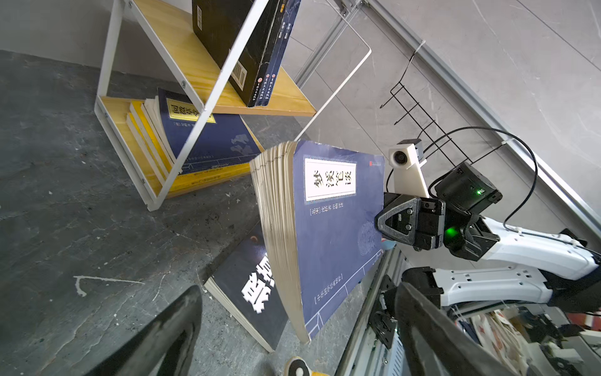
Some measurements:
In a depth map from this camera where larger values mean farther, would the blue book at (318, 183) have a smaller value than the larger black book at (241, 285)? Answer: yes
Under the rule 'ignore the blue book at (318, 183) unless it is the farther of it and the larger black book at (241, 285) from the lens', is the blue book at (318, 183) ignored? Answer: yes
